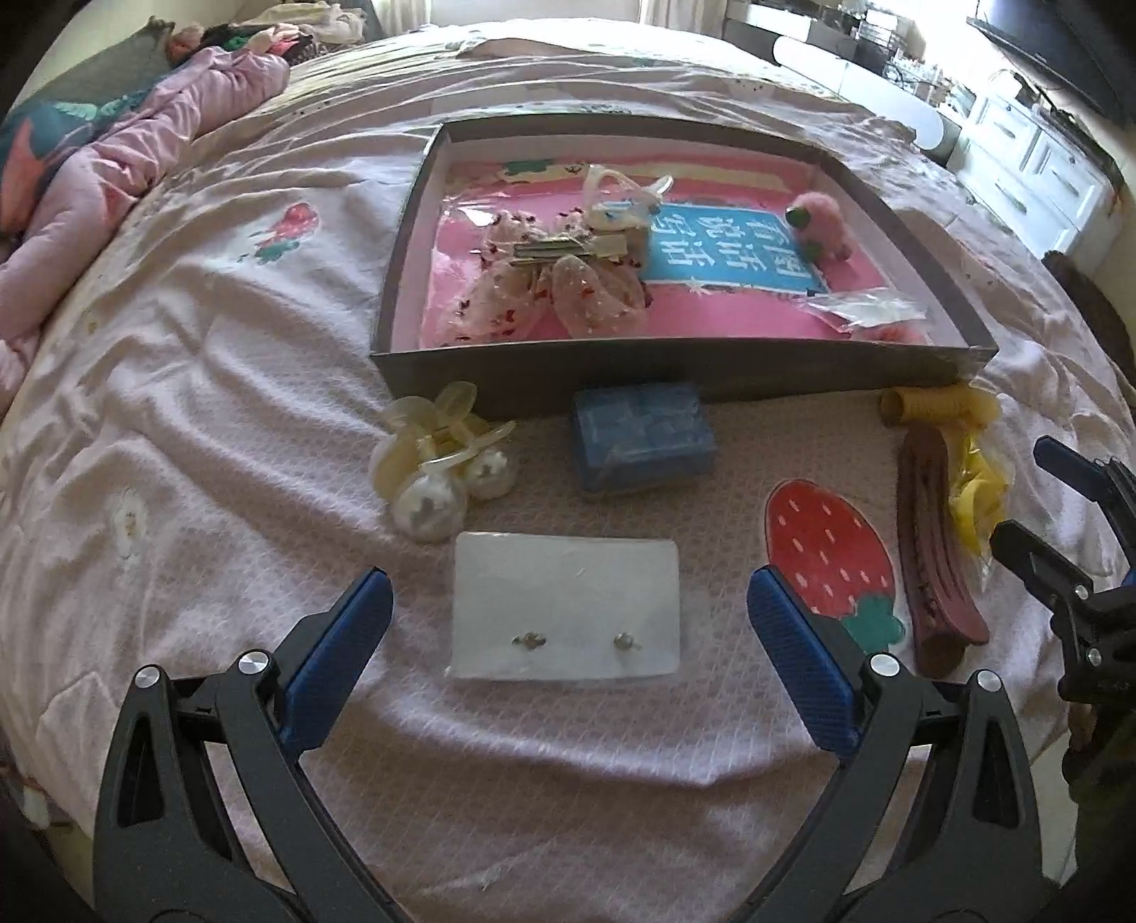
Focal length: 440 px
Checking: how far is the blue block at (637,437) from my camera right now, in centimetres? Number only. 12.7
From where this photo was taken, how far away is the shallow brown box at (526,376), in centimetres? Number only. 13.4
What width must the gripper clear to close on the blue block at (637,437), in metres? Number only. 0.042
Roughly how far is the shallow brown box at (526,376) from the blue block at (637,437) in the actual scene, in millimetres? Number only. 39
